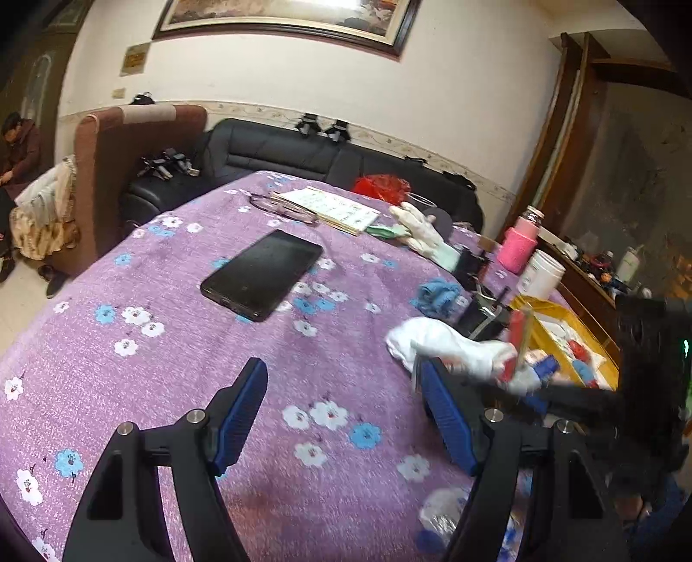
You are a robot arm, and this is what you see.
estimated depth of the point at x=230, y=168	4.3 feet.
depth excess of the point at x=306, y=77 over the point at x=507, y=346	3.5 feet.
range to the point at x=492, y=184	5.4 feet.
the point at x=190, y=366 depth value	0.5 feet.
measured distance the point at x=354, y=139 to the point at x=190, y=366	5.7 feet.
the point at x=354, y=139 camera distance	5.0 feet.
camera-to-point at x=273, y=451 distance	0.4 feet.
